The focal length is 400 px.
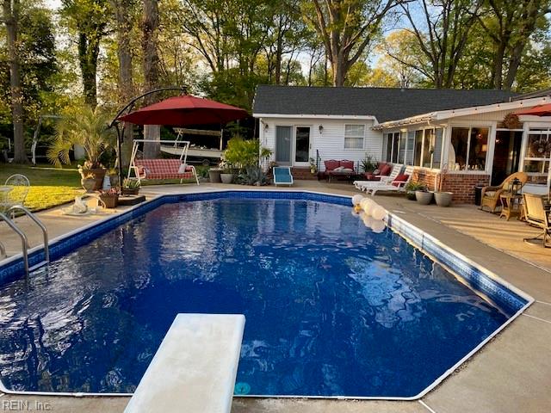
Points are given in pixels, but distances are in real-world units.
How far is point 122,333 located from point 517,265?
16.7 feet

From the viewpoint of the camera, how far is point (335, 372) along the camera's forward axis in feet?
11.2

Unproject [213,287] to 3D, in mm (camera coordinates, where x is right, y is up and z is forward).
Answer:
(-821, -1070, 5219)

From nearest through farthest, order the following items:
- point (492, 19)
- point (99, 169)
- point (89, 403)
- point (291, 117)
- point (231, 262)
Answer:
point (89, 403), point (231, 262), point (99, 169), point (291, 117), point (492, 19)

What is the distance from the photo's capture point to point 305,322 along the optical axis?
4.31 metres

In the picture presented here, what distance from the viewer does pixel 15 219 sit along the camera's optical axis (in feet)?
25.3

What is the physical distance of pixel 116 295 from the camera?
4914 mm

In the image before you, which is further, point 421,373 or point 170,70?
point 170,70

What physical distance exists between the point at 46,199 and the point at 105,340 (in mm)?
7719

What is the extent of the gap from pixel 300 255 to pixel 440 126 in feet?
22.6

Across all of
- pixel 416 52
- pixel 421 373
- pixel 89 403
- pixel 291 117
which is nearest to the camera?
pixel 89 403

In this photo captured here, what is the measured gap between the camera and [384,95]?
1838 centimetres

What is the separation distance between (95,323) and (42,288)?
53.9 inches

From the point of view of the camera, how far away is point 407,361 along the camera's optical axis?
3557 millimetres

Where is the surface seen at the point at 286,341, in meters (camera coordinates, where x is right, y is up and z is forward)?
(0.11, -1.33, 3.90)

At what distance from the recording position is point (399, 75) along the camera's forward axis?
36938 mm

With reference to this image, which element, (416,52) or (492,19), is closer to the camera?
(492,19)

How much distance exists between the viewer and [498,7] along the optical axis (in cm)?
2406

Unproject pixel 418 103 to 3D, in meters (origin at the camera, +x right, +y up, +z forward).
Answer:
(6.55, 4.70, 18.12)

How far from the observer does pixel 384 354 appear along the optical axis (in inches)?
145

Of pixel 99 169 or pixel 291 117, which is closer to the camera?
pixel 99 169

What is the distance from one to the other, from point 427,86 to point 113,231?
2964 centimetres

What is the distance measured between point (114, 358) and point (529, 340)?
362 centimetres
